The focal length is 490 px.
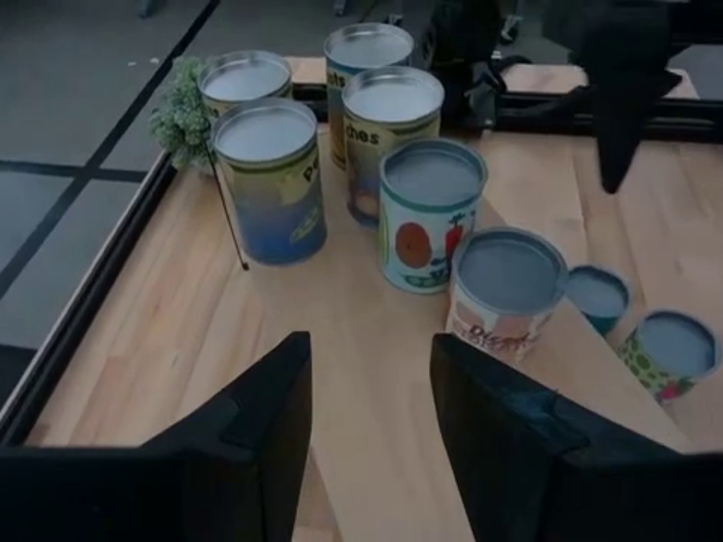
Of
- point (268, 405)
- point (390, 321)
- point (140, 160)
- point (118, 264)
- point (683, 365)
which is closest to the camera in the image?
point (268, 405)

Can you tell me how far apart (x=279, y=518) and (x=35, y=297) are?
1.972m

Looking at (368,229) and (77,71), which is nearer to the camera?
(368,229)

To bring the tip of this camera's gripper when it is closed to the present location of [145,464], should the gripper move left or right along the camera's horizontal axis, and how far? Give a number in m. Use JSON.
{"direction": "left", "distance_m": 0.020}

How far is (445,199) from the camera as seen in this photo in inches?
11.56

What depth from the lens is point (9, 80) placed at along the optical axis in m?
2.702

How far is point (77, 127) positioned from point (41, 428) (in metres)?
2.396

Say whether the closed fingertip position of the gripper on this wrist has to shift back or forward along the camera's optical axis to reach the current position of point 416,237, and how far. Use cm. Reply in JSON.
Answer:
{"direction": "forward", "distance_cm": 19.5}

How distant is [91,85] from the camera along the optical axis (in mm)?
2637

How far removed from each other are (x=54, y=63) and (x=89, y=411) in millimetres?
3148

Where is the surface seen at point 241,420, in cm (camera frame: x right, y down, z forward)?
(-1.6, 2.0, 6.5)

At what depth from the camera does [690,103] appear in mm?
702

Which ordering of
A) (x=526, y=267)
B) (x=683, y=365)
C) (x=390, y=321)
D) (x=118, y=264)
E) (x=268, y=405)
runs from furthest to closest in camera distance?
(x=118, y=264) → (x=683, y=365) → (x=390, y=321) → (x=526, y=267) → (x=268, y=405)

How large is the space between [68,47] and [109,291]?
3.190 metres

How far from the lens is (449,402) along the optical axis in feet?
0.310

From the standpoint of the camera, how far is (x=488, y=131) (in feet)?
2.313

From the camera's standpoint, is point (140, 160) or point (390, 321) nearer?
point (390, 321)

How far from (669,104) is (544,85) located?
17.2 centimetres

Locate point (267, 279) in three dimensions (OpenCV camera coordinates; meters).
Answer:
(-0.069, 0.006, 0.354)

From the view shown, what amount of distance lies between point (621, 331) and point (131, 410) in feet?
1.578

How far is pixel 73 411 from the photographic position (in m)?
0.447

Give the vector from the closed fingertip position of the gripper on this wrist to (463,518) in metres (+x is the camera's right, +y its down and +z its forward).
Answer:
(0.048, 0.108, 0.142)

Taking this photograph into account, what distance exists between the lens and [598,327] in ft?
1.575

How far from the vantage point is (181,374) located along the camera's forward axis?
18.53 inches

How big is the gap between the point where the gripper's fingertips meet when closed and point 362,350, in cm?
20.8

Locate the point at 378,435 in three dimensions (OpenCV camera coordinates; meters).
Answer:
(0.010, 0.095, 0.280)

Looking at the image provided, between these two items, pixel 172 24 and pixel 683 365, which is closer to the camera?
pixel 683 365
